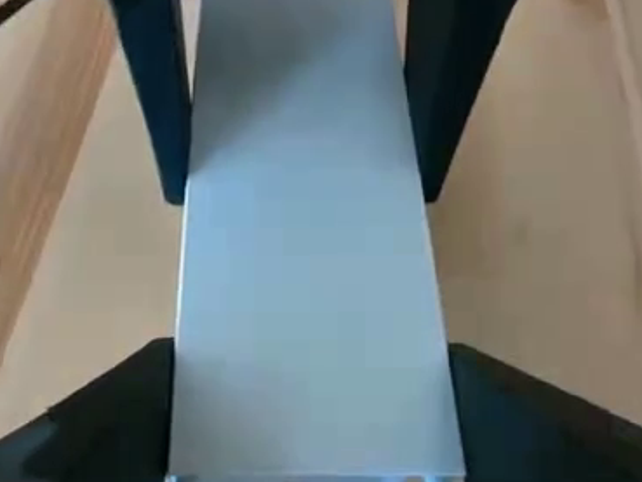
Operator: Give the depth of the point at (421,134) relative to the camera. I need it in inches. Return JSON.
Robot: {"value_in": 4.8}
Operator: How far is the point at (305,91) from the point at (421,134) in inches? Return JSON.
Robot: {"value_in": 1.1}
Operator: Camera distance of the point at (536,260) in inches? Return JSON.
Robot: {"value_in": 7.8}
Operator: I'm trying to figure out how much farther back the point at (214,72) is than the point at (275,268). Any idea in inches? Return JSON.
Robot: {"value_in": 0.9}
